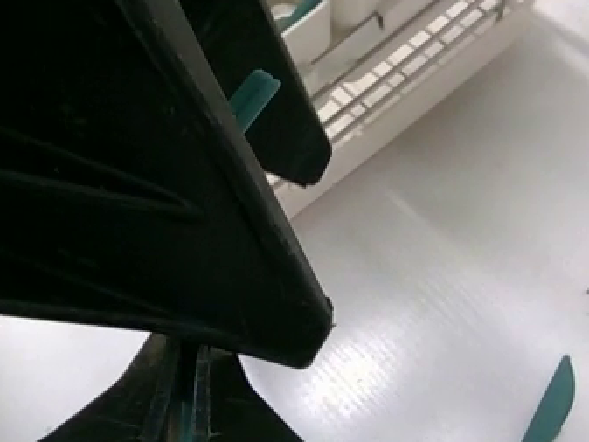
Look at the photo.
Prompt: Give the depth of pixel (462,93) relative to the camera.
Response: 46.3 cm

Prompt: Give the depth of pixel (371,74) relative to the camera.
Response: 41.8 cm

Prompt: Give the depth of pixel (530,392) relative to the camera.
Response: 37.3 cm

